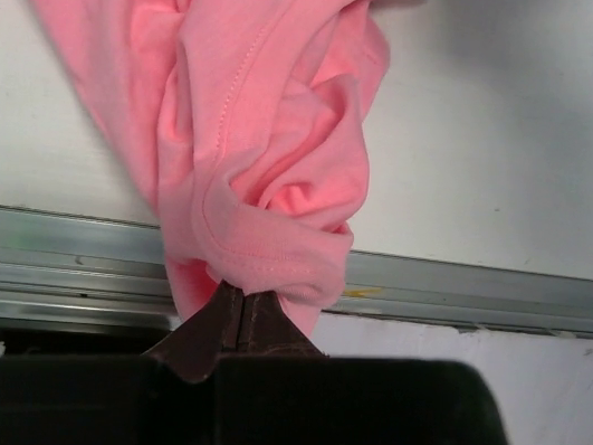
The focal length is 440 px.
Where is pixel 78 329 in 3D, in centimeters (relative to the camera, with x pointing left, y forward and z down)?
(11.3, 21.7, 5.5)

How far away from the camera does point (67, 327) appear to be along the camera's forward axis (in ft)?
0.71

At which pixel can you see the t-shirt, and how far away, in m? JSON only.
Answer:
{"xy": [251, 129], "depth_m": 0.153}

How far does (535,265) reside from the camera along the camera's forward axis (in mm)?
293

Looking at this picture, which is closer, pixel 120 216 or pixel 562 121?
pixel 120 216

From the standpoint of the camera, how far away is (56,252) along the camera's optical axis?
20.9 centimetres

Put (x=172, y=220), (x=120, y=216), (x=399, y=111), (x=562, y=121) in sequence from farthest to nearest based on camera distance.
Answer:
(x=562, y=121)
(x=399, y=111)
(x=120, y=216)
(x=172, y=220)

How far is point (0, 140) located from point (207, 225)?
0.12 meters

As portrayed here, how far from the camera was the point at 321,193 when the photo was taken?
0.16 meters

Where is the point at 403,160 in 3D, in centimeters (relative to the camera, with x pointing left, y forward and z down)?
(-5.8, 24.6, -3.4)

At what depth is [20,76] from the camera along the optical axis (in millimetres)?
183

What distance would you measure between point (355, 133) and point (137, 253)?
12.5 cm

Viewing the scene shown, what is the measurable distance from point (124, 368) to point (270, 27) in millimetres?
154

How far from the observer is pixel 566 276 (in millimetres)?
303

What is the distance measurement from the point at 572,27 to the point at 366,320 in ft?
0.65

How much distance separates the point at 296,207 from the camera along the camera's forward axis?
15.5 cm

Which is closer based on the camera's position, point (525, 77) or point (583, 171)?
point (525, 77)

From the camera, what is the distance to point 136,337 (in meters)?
0.23
